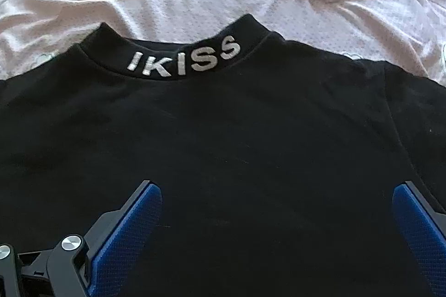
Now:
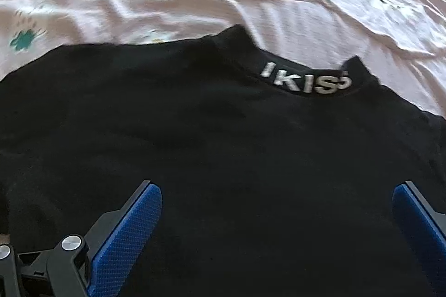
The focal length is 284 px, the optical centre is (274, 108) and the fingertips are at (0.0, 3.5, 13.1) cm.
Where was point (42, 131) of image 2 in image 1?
out of view
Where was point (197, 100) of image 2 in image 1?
[65, 114]
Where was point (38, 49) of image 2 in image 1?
out of view
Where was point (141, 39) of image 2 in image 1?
[28, 68]
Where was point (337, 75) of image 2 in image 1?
[215, 43]
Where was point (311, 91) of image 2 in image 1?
[186, 71]
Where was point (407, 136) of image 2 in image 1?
[332, 95]
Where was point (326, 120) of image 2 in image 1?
[211, 100]
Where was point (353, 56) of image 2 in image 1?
[243, 16]
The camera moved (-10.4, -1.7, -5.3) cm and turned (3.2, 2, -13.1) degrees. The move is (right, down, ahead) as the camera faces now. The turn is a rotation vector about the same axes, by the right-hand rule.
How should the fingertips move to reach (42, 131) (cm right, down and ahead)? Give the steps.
Match in image 1: out of view, so can't triangulate
Depth ≈ 15.6 cm
Right of the camera ≈ -16.9 cm
Down from the camera ≈ 1.7 cm
From the fingertips = (right, down, depth) - fingertips = (-16.9, 1.7, 15.6) - (0.0, 3.5, 13.1) = (-16.9, -1.8, 2.5) cm
Is that point where the fingertips would close? no
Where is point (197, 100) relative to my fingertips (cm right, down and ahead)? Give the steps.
Match in image 1: (65, 114)
Lens distortion: too large to triangulate
Depth ≈ 22.5 cm
Right of the camera ≈ -6.3 cm
Down from the camera ≈ -0.6 cm
From the fingertips = (right, down, depth) - fingertips = (-6.3, -0.6, 22.5) - (0.0, 3.5, 13.1) = (-6.3, -4.1, 9.4) cm
Is that point where the fingertips would close? no
